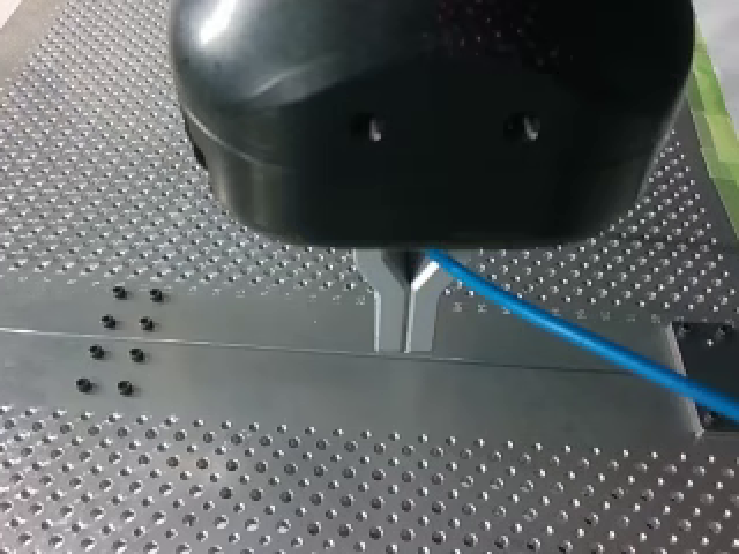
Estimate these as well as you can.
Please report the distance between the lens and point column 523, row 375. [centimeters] 53.2 cm, roughly.
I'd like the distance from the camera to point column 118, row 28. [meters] 0.846 m from the camera.
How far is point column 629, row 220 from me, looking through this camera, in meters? I'd estimate 0.654 m.
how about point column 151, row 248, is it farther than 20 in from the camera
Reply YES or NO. YES
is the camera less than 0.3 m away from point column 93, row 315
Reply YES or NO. NO
